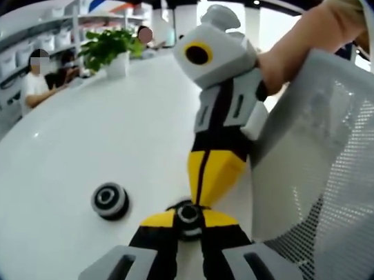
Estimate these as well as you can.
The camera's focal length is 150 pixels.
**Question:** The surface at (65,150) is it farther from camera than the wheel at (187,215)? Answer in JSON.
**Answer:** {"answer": true}

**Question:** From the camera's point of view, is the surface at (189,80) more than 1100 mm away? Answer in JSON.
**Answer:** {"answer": false}

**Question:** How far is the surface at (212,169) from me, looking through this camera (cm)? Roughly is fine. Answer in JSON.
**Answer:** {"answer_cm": 11}

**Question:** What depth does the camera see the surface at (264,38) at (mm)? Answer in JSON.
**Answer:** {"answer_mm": 3470}

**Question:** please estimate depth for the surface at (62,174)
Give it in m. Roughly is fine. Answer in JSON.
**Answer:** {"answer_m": 0.17}

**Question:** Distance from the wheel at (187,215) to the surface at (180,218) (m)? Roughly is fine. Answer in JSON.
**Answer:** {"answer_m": 0.01}

